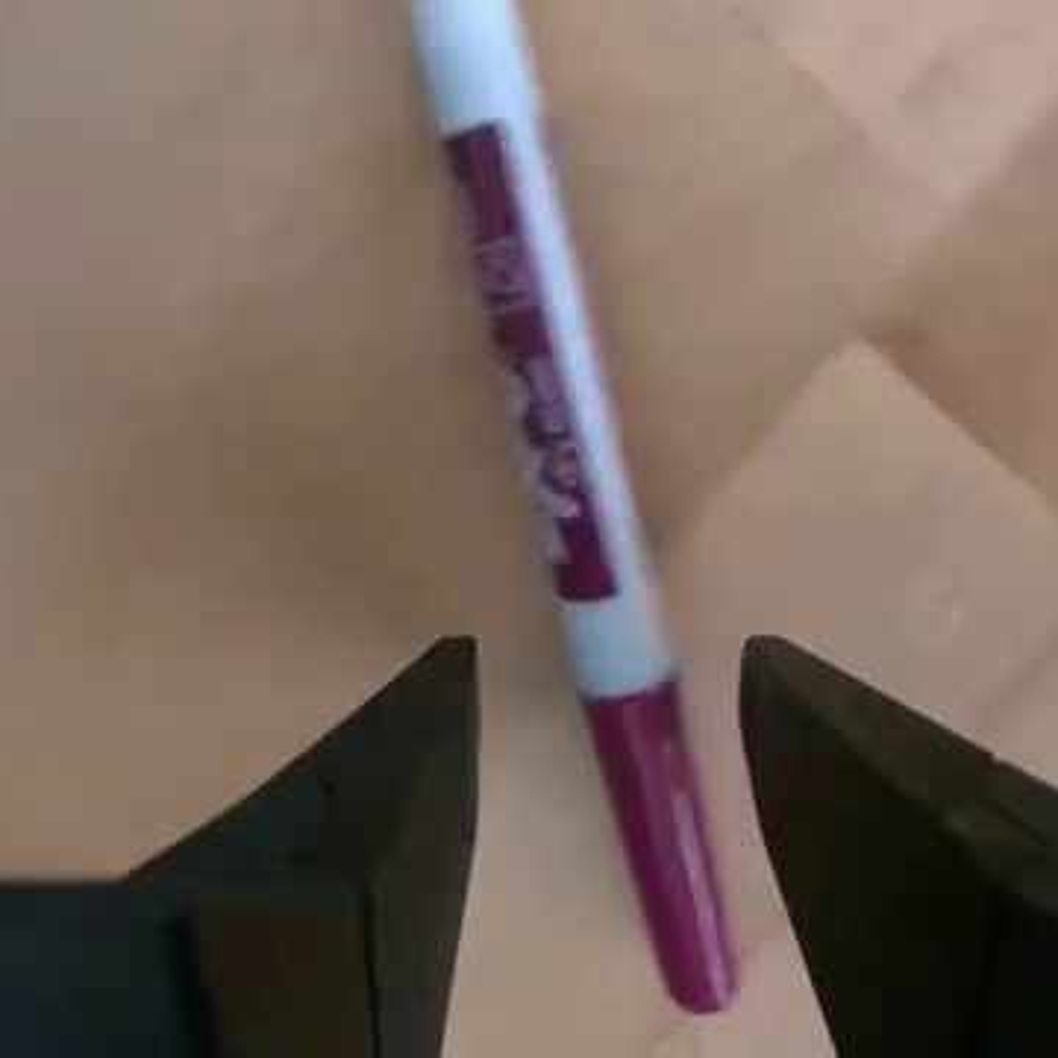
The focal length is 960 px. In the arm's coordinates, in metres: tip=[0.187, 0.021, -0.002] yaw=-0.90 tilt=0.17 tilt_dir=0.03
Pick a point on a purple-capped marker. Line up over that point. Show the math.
Purple-capped marker: at (551, 530)
Going straight down, the gripper lands at: (599, 684)
Error right in the picture ≈ -0.006 m
Error up in the picture ≈ 0.018 m
Picture right, in the arm's axes = (cos(yaw), sin(yaw)) = (cos(-0.90), sin(-0.90)) = (0.622, -0.783)
Picture up, in the arm's axes = (-sin(yaw), cos(yaw)) = (0.783, 0.622)
Move = error right × picture right + error up × picture up = -0.006 × (0.622, -0.783) + 0.018 × (0.783, 0.622) = (0.010, 0.016) m
New position = tip + move = (0.187, 0.021) + (0.010, 0.016) = (0.197, 0.037) m
Length of the move = √(0.010² + 0.016²) = 0.019 m
Lined up to begin with (within 0.02 m)? 0.019 < 0.02, so yes
